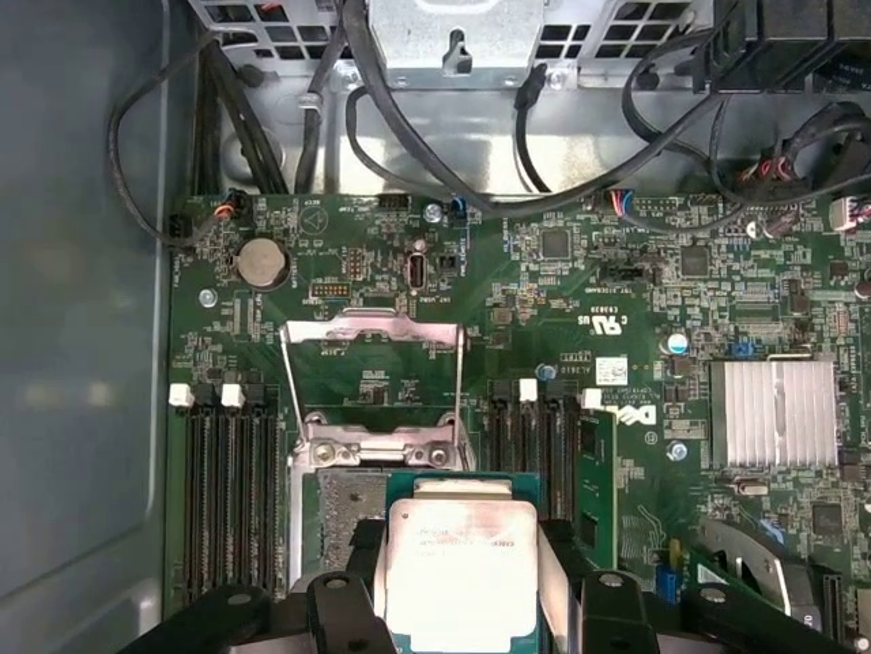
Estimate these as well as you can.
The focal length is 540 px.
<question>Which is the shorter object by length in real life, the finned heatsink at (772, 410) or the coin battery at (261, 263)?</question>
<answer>The coin battery</answer>
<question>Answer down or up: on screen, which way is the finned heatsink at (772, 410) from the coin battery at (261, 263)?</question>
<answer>Down</answer>
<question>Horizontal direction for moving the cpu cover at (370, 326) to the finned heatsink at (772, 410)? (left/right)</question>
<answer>Right</answer>
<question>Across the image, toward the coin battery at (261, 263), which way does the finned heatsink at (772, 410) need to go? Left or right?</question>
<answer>Left</answer>
